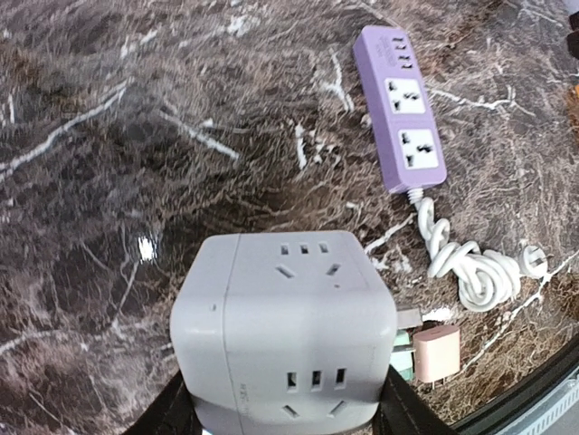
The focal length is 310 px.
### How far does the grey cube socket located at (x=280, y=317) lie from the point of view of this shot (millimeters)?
69 millimeters

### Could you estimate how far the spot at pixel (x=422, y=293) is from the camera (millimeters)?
260 millimeters

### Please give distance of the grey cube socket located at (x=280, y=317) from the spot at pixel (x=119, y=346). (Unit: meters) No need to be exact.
0.23 meters

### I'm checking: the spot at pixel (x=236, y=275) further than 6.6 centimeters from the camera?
yes

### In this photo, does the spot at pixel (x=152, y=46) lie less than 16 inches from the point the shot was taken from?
yes

